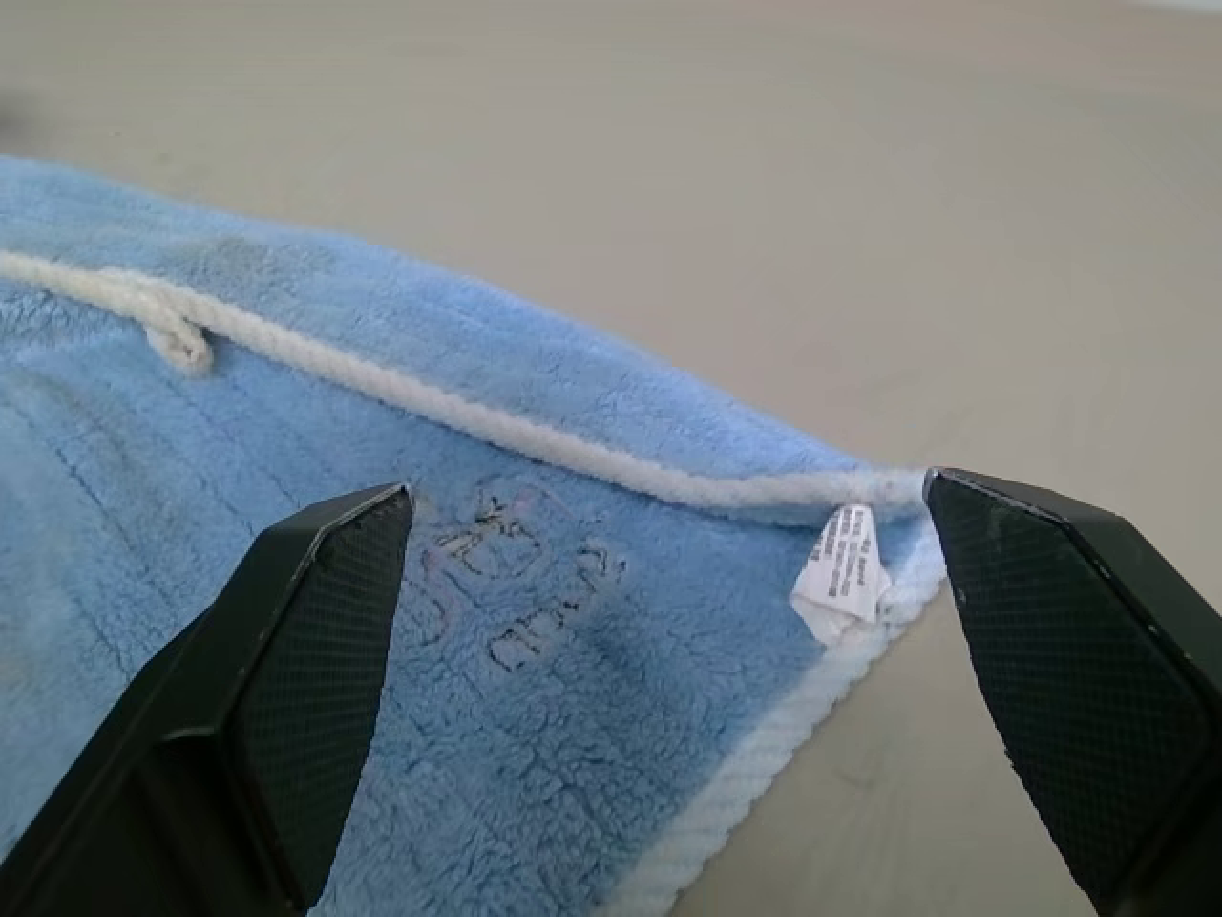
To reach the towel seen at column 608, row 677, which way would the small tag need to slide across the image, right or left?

Left

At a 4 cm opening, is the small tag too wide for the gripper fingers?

Nope

